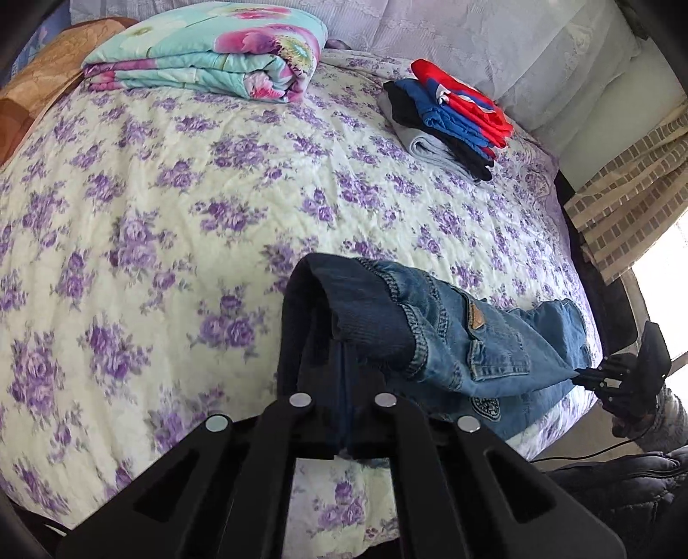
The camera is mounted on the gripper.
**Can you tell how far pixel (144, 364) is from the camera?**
5.2 in

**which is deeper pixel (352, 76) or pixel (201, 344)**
pixel (352, 76)

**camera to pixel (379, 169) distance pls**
14.3 in

